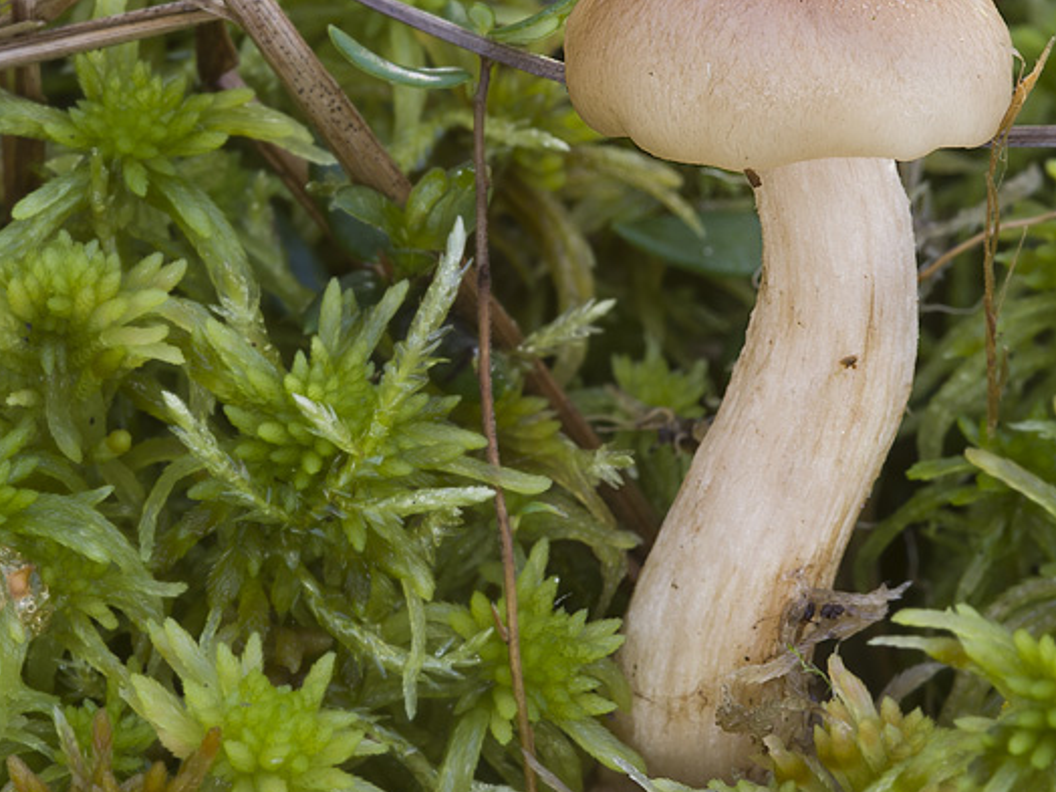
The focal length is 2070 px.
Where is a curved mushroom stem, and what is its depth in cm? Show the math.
Location: (778, 454)
Edges: (664, 774), (881, 164)
Span in the image = √((881 - 664)² + (774 - 164)²) = 647 px
True span ≈ 5.3 cm
Distance = focal length × true span / span in the image = 2070 × 5.3 / 647 = 17.0 cm
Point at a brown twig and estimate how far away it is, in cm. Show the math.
Location: (996, 240)
Edges: (988, 434), (1052, 39)
Span in the image = √((1052 - 988)² + (434 - 39)²) = 400 px
True span ≈ 3.4 cm
Distance = focal length × true span / span in the image = 2070 × 3.4 / 400 = 17.6 cm
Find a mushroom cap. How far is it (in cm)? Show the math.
Location: (786, 39)
Edges: (565, 31), (1012, 51)
Span in the image = √((1012 - 565)² + (51 - 31)²) = 447 px
True span ≈ 3.3 cm
Distance = focal length × true span / span in the image = 2070 × 3.3 / 447 = 15.3 cm
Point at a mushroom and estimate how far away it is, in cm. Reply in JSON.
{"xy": [837, 285], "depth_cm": 16.5}
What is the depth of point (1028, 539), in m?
0.191
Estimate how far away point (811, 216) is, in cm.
16.4
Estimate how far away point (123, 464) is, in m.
0.177
